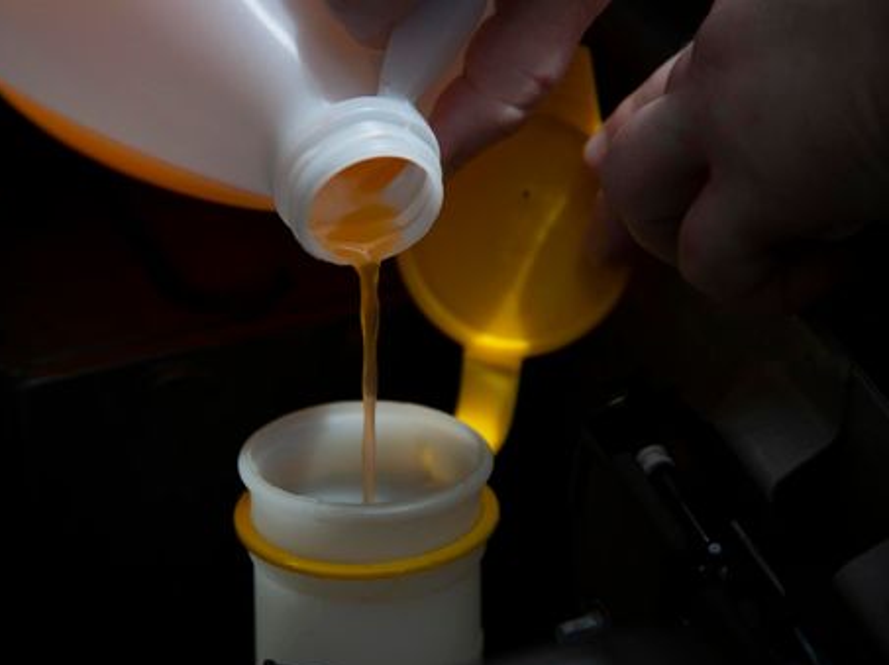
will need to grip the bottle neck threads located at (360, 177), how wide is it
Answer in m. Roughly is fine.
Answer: 0.04 meters.
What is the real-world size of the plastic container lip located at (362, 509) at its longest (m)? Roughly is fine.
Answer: 0.06 meters.
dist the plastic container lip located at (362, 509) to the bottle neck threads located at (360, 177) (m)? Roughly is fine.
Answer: 0.08 meters.
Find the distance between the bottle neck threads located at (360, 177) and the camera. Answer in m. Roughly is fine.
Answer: 0.56 meters.
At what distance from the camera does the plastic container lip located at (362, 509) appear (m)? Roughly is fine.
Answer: 0.54 meters.
